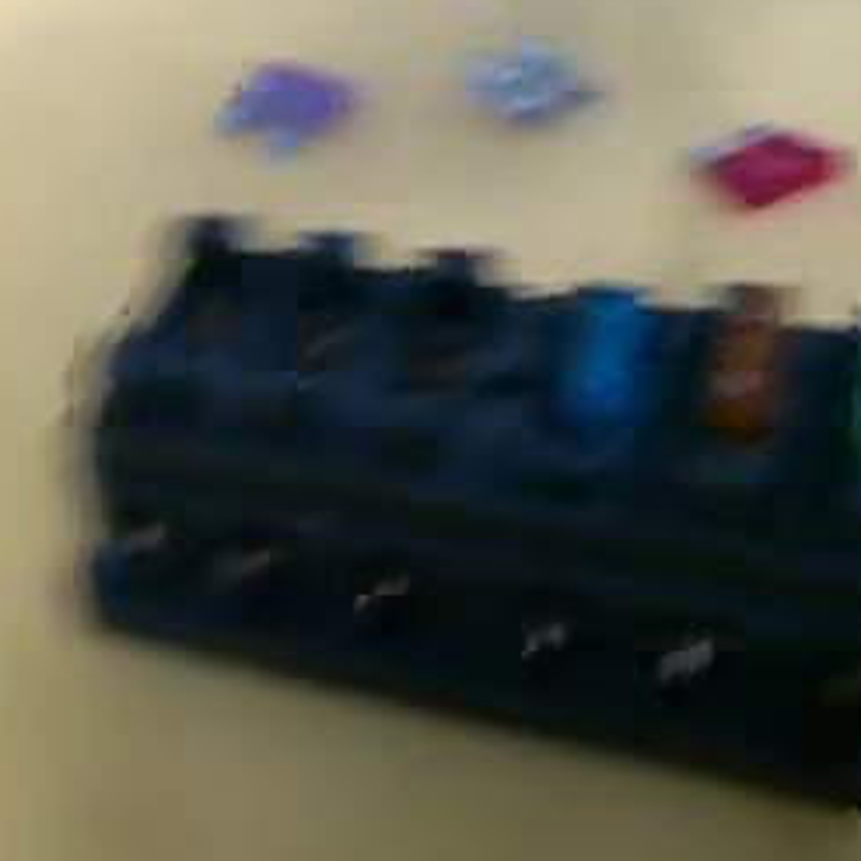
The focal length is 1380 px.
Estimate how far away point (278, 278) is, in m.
0.168
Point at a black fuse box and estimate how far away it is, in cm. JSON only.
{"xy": [523, 523], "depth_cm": 14.2}
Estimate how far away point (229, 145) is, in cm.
24.5
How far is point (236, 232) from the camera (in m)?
0.174
